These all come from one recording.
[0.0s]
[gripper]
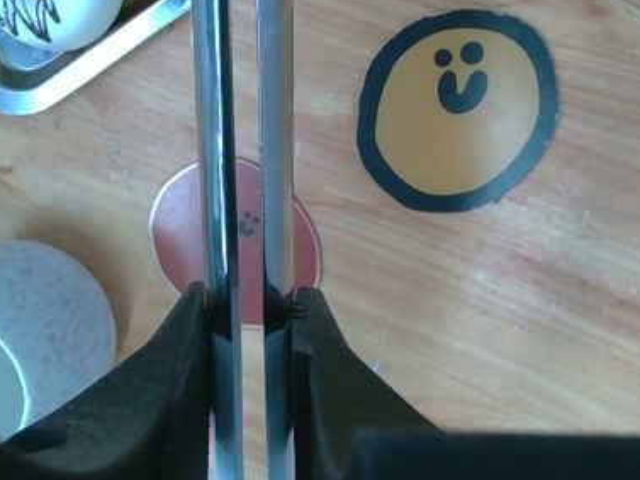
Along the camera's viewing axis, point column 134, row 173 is 35.5 cm out.
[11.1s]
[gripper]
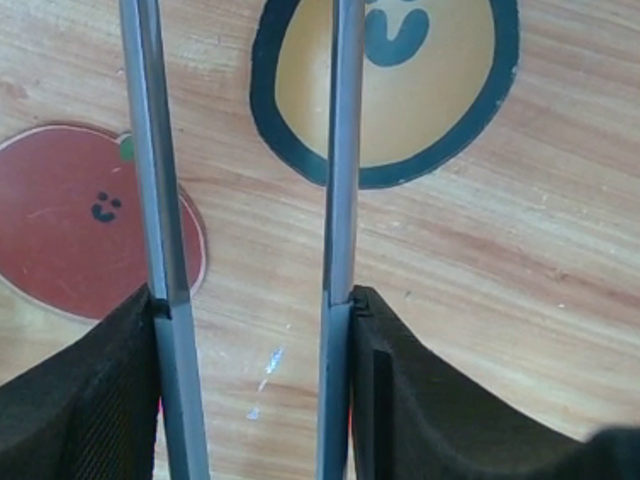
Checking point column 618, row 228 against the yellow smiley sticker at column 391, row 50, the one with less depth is the yellow smiley sticker at column 391, row 50.
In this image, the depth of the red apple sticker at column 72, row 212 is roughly 25.8 cm.
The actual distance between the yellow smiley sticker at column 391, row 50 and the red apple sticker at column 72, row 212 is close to 12.6 cm.
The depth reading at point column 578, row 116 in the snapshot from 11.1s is 24.4 cm.
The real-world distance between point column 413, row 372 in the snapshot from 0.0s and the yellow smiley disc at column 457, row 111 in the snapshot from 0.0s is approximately 12.7 cm.
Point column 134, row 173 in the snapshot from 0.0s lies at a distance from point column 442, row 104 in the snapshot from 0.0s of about 15.1 cm.
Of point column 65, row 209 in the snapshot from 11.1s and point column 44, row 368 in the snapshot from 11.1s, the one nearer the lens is point column 44, row 368 in the snapshot from 11.1s.
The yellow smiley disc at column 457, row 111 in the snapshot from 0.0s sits 31.7 cm from the camera.
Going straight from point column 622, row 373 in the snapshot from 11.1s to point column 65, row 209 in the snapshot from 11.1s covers 23.2 cm.
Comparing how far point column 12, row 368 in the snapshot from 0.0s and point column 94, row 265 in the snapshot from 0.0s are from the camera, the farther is point column 94, row 265 in the snapshot from 0.0s.
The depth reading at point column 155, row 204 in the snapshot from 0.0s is 35.7 cm.
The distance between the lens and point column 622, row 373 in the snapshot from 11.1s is 31.0 cm.
